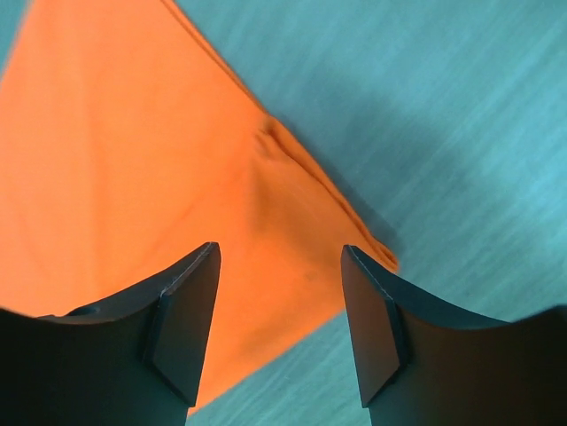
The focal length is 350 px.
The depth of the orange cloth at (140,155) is 0.260 m.
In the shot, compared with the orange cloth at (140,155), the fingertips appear lower.
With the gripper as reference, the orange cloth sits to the left.
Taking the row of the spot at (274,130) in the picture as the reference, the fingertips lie below it.
